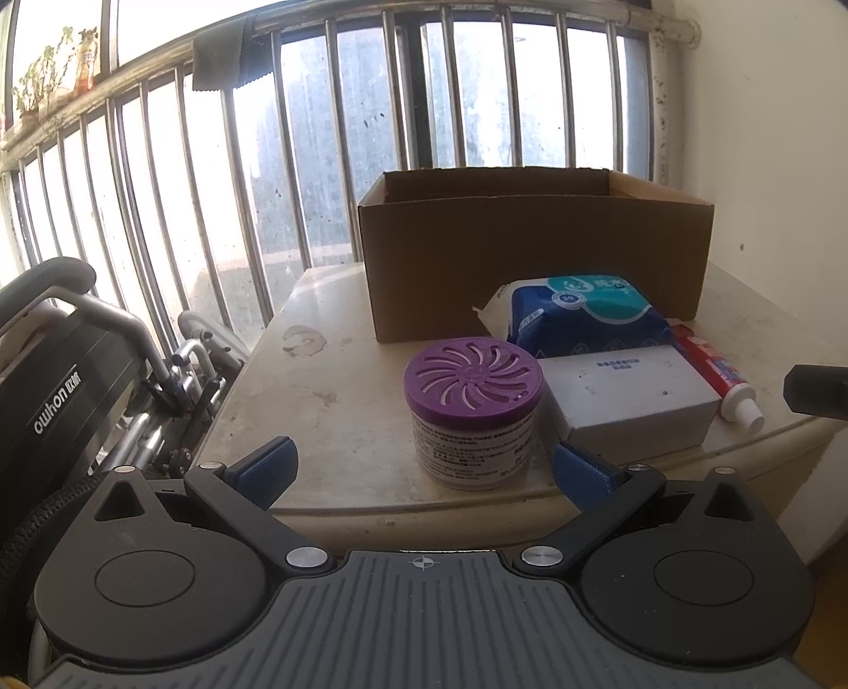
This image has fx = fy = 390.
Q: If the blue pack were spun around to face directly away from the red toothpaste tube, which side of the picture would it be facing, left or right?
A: left
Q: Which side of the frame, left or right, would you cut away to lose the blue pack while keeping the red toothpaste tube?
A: left
